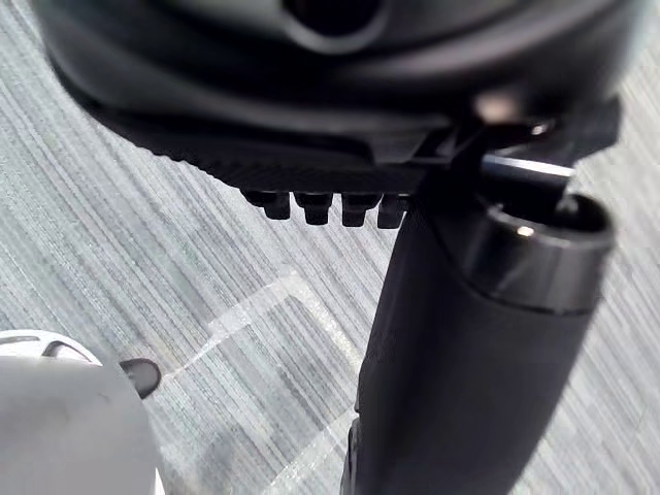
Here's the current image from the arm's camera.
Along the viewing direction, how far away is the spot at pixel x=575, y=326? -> approximately 4.6 centimetres
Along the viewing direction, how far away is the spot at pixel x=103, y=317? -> approximately 48.4 centimetres
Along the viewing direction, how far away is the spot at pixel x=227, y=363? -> approximately 53.1 centimetres
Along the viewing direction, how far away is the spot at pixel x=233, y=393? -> approximately 52.7 centimetres
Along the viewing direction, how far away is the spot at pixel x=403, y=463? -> approximately 6.0 centimetres
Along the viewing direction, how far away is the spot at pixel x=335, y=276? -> approximately 62.2 centimetres
